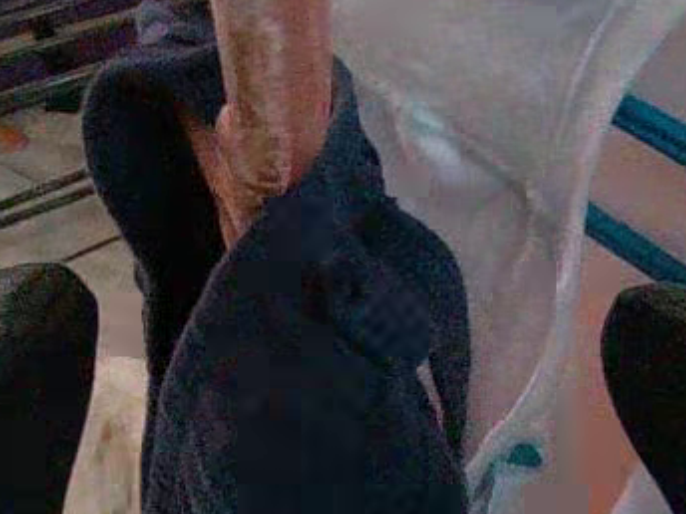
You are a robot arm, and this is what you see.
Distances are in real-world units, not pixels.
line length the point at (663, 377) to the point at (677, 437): 0.006 m
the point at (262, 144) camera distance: 0.090 m
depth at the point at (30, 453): 0.076 m
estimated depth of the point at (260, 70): 0.085 m
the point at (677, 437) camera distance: 0.088 m
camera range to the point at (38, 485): 0.079 m
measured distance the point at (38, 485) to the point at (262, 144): 0.042 m
